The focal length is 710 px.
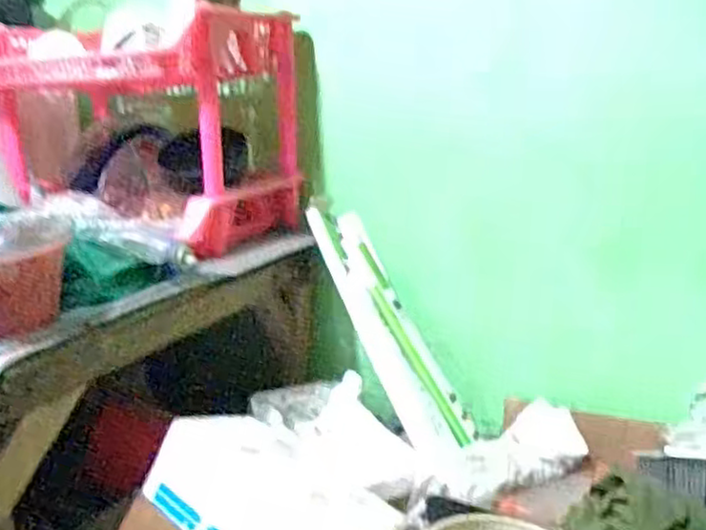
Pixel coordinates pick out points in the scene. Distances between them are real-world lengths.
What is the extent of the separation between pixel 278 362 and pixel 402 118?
18.04 inches

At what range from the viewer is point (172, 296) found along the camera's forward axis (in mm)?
932

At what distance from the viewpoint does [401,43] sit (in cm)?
117.9

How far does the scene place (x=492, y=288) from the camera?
120.3 centimetres

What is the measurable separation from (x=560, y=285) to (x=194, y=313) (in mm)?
578

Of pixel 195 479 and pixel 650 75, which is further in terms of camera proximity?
pixel 650 75

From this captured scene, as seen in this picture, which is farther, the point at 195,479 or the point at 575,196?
the point at 575,196

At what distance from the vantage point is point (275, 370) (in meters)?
1.203

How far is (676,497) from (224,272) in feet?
2.113

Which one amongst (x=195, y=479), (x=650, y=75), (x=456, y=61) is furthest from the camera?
(x=456, y=61)

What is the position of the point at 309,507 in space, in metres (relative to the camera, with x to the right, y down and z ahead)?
(-0.050, 0.279, 0.807)

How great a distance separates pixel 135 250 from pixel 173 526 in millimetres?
341

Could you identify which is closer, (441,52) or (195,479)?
(195,479)

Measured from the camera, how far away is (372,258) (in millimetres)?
1179

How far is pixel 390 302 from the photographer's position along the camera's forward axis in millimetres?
1156

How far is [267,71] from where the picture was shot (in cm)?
119.4

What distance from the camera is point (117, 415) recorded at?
882 mm

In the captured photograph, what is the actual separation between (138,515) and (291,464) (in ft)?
0.637

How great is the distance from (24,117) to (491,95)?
2.517 ft

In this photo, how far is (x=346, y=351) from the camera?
4.208 ft

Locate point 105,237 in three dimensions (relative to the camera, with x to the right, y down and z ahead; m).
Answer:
(-0.307, -0.035, 0.855)

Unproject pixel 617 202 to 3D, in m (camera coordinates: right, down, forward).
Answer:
(0.391, -0.091, 1.107)

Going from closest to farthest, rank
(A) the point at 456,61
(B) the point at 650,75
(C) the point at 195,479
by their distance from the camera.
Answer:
1. (C) the point at 195,479
2. (B) the point at 650,75
3. (A) the point at 456,61
